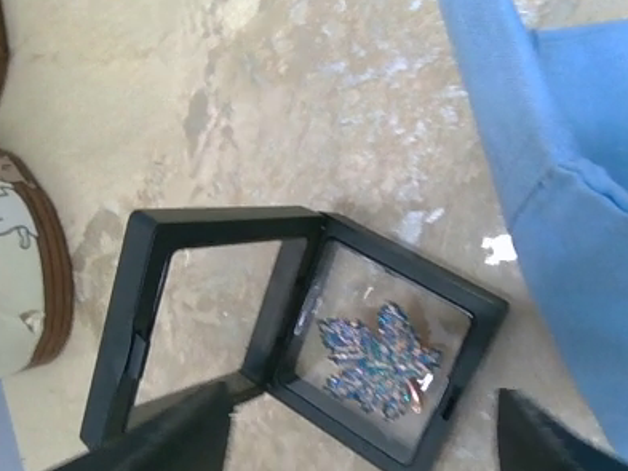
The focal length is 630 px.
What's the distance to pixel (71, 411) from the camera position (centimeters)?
30.5 centimeters
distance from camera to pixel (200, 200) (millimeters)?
249 millimeters
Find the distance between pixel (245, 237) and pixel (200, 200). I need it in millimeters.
80 millimeters
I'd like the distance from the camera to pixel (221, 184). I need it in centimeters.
24.3 centimeters
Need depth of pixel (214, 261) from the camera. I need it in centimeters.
24.7 centimeters
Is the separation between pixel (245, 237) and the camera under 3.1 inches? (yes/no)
No
